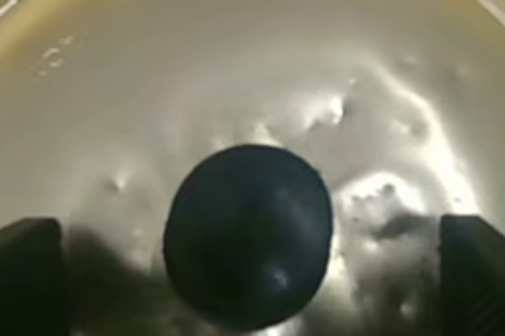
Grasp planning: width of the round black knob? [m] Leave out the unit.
0.023
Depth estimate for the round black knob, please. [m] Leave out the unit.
0.103
